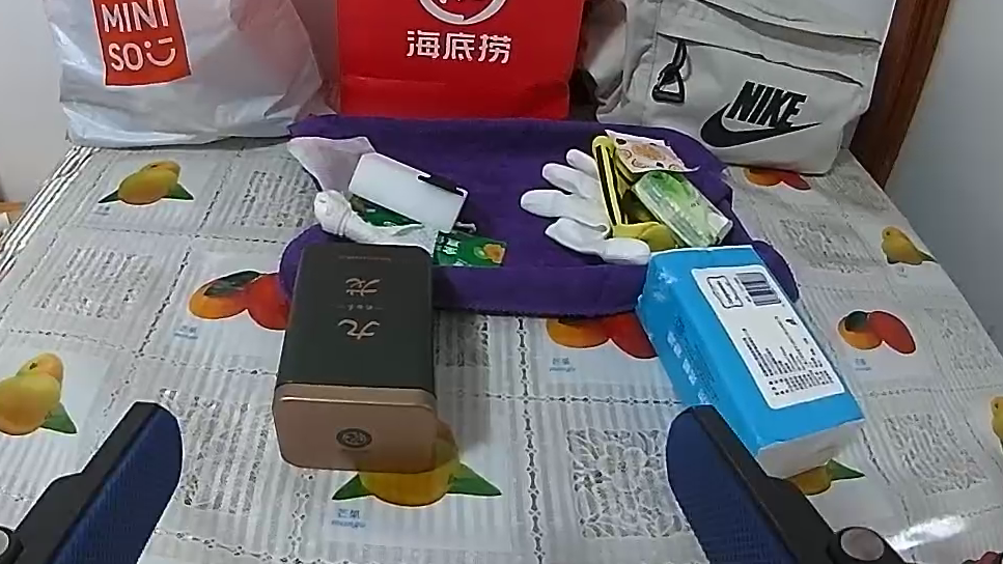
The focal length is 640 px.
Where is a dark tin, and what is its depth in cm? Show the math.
Position in the image: (358, 356)
Edge pixels: (278, 367), (434, 350)
Size in pixels = √((434 − 278)² + (367 − 350)²) = 157 px
Real size ≈ 8.0 cm
Depth = focal length × real size / size in pixels = 640 × 8.0 / 157 = 32.6 cm
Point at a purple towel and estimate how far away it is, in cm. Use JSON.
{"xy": [519, 278], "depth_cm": 41.3}
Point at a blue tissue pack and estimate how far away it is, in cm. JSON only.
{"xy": [752, 345], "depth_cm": 33.9}
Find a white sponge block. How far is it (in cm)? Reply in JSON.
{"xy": [410, 190], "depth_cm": 44.9}
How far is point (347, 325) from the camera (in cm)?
33.3
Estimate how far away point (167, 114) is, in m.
0.535
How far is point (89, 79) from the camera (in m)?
0.511
